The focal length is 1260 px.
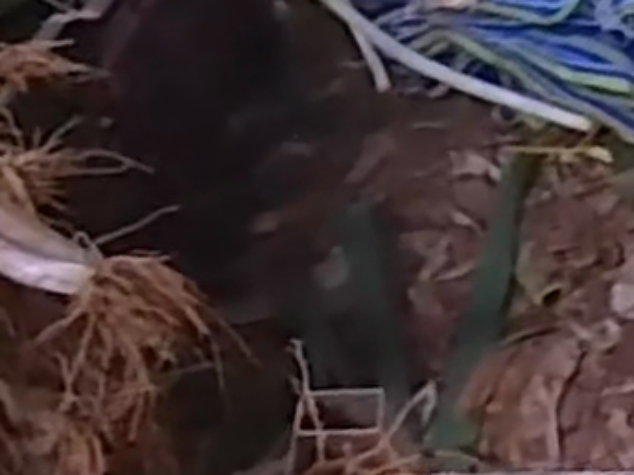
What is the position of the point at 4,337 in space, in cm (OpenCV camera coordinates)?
(-16.6, 5.4, 74.1)

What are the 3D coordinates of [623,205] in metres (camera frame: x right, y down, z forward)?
(0.252, -0.026, 1.020)

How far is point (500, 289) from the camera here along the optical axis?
0.995 meters

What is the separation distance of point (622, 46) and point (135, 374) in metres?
0.475

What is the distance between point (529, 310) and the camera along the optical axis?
0.981 metres

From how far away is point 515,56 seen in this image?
42.13 inches

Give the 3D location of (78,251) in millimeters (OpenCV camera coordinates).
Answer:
(-136, 7, 787)

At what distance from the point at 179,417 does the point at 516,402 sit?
243 millimetres

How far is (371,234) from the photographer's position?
104.1 centimetres

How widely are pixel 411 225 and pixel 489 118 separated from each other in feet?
0.409

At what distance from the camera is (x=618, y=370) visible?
3.080ft

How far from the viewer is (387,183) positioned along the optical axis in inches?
41.86

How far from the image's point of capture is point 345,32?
3.791ft

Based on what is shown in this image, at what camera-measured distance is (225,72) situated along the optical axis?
107.5 centimetres

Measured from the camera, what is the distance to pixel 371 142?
3.563 feet
